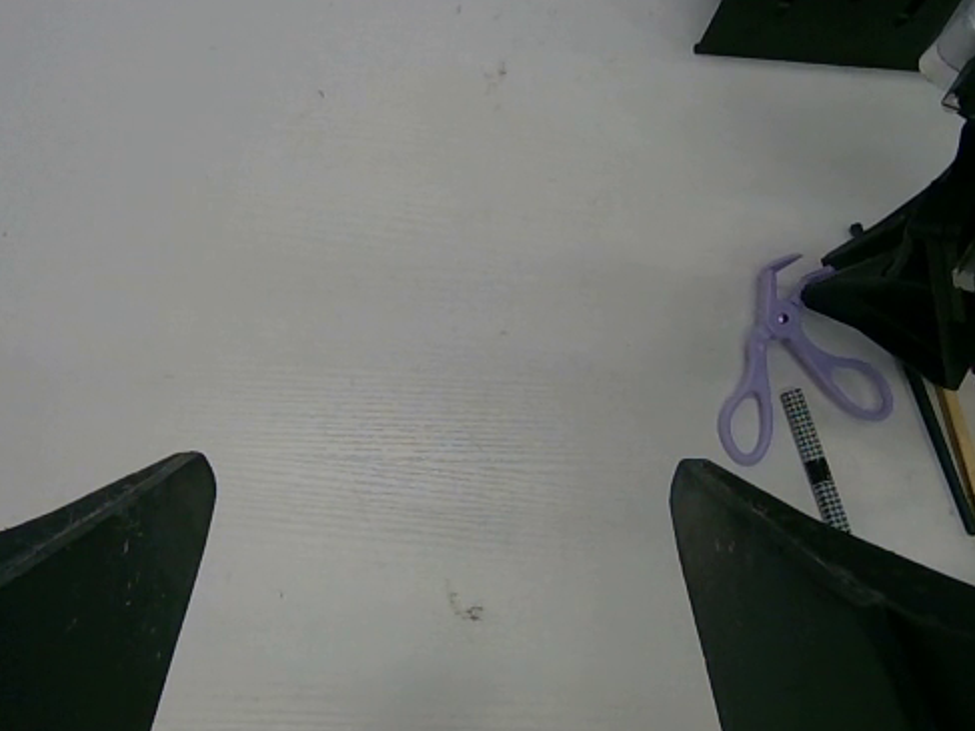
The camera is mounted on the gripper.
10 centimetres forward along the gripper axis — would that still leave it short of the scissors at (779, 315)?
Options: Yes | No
Yes

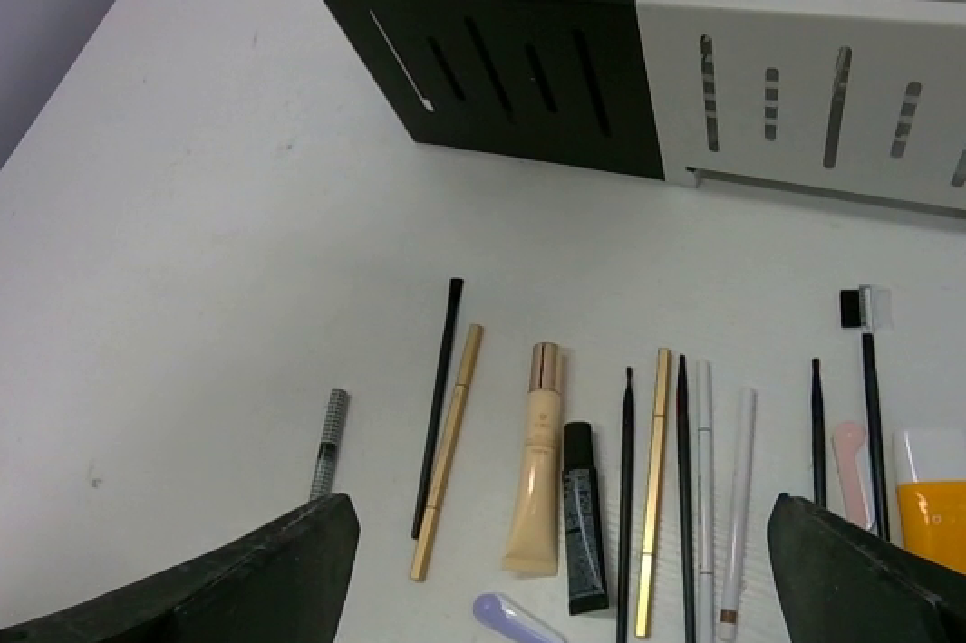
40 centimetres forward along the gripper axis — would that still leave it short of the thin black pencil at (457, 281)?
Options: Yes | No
No

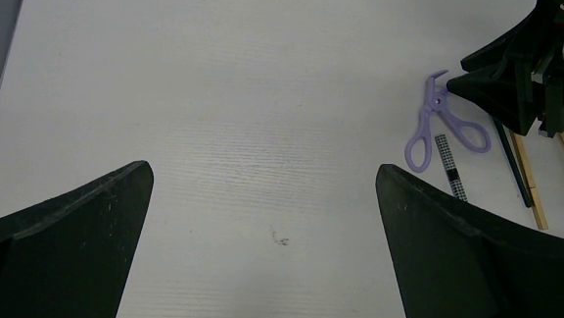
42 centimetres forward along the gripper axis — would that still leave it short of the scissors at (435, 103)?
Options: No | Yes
No

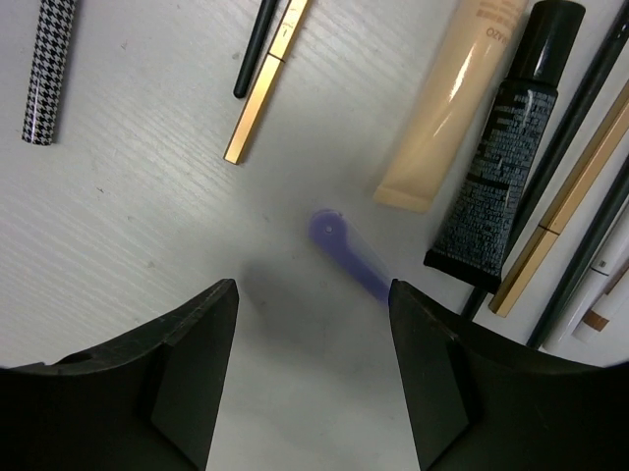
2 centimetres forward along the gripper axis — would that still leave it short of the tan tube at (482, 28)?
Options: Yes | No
Yes

